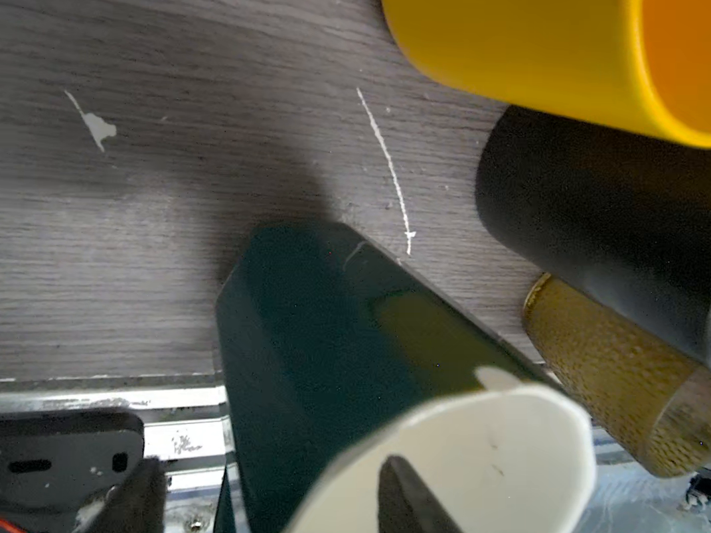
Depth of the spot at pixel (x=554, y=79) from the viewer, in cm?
It's roughly 11 centimeters from the lens.
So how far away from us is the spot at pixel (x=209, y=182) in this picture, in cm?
That's 16 centimeters.
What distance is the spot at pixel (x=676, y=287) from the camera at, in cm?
Somewhere near 15 centimeters.
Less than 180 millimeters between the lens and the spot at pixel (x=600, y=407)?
No.
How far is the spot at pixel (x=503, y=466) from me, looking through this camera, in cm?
The depth is 14 centimeters.
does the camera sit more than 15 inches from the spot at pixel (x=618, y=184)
No.
